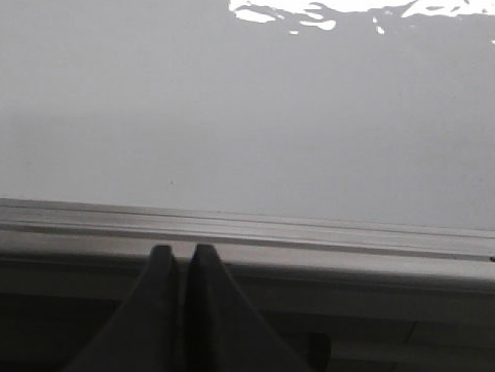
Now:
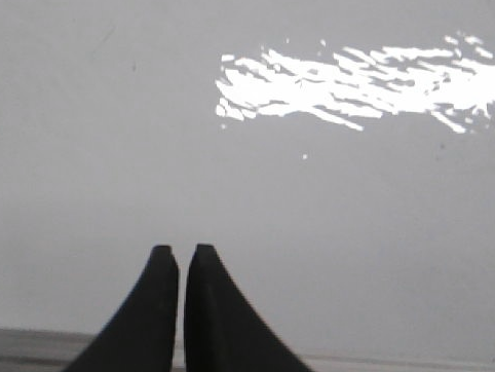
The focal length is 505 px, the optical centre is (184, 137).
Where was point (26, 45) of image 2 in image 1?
out of view
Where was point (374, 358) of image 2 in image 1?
[394, 227]
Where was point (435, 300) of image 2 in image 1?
[465, 168]
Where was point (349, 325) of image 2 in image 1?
[369, 194]
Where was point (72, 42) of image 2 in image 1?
out of view
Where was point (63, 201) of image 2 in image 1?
[58, 67]
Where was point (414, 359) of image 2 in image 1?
[437, 228]
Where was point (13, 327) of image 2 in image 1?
[13, 197]
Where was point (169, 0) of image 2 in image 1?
out of view
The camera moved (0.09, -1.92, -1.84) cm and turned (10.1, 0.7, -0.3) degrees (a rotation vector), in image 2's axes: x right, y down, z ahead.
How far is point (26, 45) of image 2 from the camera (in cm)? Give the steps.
Match in image 1: out of view, so can't triangulate
Depth ≈ 22.7 cm
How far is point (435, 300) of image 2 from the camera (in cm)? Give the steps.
Match in image 1: (465, 168)
Lens distortion: small
Corrected for the turn = (465, 168) rotated by (-10.1, -0.7, 0.3) degrees = (464, 260)
Shift in y = 260 − 300 = -40 px
Pixels from centre = 260 − 137 = 123 px
Depth = (focal length × move down − pixels from centre × move ahead) ÷ shift = (505 × (-1.92) − 123 × (-1.84)) ÷ (-40) = (-969.6 − (-226.32)) ÷ (-40) = -743.28 ÷ (-40) = 18.6 cm
